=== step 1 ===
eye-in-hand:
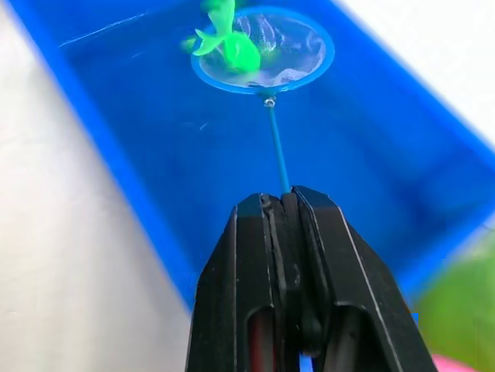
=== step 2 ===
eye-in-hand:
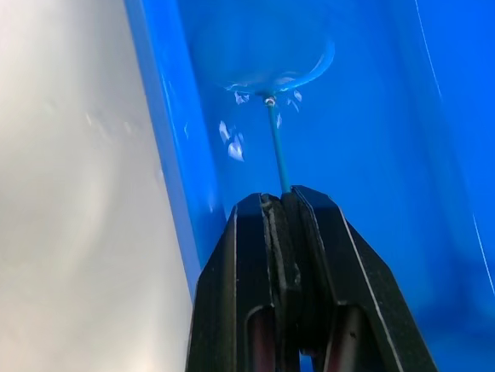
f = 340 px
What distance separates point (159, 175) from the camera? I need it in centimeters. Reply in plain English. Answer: Roughly 15.5 cm from the viewpoint.
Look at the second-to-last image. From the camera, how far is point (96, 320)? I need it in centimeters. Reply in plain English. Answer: Around 18.9 cm.
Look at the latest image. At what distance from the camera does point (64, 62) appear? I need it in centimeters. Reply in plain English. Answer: It's about 14.6 cm away.
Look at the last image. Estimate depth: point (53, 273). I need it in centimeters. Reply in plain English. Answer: Looks like 13.5 cm.
